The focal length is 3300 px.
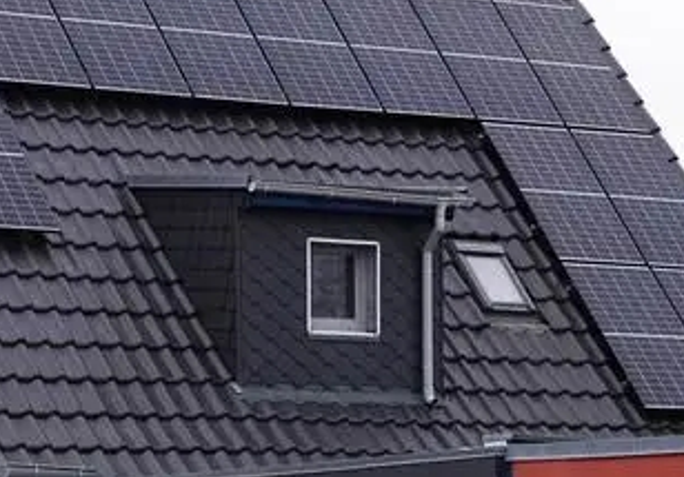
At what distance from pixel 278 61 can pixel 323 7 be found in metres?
1.18

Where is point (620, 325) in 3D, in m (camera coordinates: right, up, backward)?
(1.94, -0.60, -23.04)

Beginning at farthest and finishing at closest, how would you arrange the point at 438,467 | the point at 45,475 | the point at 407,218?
the point at 407,218, the point at 45,475, the point at 438,467

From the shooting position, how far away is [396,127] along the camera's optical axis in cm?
2405

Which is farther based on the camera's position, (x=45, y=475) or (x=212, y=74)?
(x=212, y=74)

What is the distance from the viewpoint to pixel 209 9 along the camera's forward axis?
23872 mm

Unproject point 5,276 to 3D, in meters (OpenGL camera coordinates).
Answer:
(-2.11, -0.24, -20.66)

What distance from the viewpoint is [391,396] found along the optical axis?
22.0 meters

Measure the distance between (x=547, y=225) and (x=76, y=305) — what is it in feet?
13.6

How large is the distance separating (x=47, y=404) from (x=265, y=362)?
193cm

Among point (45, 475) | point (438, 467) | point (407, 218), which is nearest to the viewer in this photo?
point (438, 467)

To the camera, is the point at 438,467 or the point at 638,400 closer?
the point at 438,467

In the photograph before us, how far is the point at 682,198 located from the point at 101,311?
5.64 m

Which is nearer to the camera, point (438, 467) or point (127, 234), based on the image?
point (438, 467)

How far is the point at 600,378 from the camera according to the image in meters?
22.8

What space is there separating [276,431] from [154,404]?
2.89ft

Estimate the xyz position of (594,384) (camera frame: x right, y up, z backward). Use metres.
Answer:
(1.72, -1.00, -22.67)

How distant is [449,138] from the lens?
24.2m

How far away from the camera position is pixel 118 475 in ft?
64.3

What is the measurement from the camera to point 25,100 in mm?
22164

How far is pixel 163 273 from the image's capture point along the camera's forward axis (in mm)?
21647

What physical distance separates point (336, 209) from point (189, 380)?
1.80m

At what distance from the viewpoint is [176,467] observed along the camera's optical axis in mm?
20008
